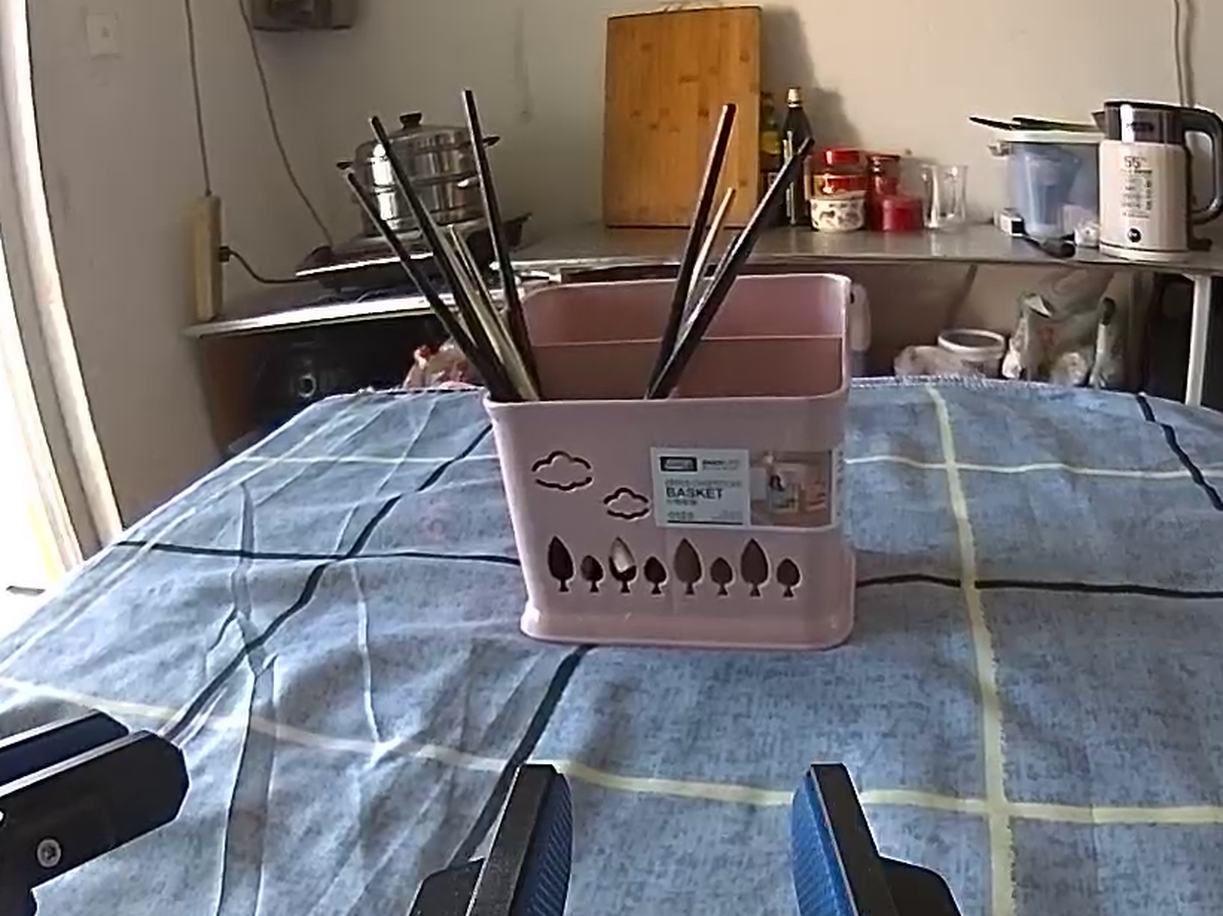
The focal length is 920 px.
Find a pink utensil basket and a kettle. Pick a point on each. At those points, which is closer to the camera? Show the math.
Pink utensil basket: at (692, 515), depth ≈ 37.2 cm
Kettle: at (1155, 207), depth ≈ 112.5 cm
Comparison: 37.2 < 112.5
Answer: pink utensil basket
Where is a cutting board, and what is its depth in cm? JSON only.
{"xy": [676, 66], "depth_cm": 156.6}
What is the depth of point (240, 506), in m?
0.579
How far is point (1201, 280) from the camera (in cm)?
115.1
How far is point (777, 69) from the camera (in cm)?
157.3
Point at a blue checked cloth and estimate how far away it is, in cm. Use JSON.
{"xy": [1113, 690], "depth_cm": 32.5}
